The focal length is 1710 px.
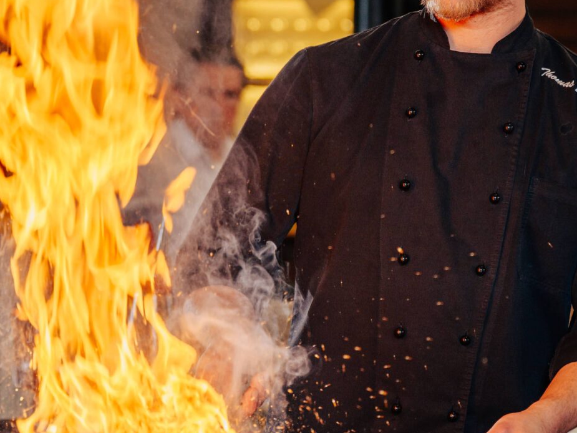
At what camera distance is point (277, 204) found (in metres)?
2.52

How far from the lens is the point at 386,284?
7.97 feet

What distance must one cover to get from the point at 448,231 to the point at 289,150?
28cm

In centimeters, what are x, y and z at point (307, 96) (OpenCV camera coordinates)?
(3, -18, 254)

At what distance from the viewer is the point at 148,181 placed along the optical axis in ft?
10.6

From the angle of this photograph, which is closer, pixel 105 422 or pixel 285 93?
pixel 105 422

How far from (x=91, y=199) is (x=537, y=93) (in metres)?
0.66

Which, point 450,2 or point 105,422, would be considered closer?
point 105,422

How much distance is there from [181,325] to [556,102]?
2.11 feet

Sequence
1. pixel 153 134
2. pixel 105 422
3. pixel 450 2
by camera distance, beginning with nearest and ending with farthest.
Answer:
pixel 105 422 < pixel 450 2 < pixel 153 134

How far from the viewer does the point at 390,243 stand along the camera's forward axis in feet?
7.98

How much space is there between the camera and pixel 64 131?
2.51m

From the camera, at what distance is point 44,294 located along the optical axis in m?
2.34

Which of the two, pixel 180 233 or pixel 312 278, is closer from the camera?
pixel 312 278

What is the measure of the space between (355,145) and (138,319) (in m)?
0.45

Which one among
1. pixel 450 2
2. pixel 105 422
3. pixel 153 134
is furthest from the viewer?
pixel 153 134

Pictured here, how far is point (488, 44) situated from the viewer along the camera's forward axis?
8.19 ft

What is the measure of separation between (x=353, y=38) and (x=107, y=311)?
634 millimetres

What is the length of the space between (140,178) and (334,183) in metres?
0.81

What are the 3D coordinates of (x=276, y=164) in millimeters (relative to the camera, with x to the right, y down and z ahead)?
(-19, -77, 2524)

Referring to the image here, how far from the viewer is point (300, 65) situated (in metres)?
2.57

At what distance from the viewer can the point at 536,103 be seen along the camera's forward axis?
2472 mm

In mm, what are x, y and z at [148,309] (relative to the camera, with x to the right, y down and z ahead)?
(-183, 121, 2226)
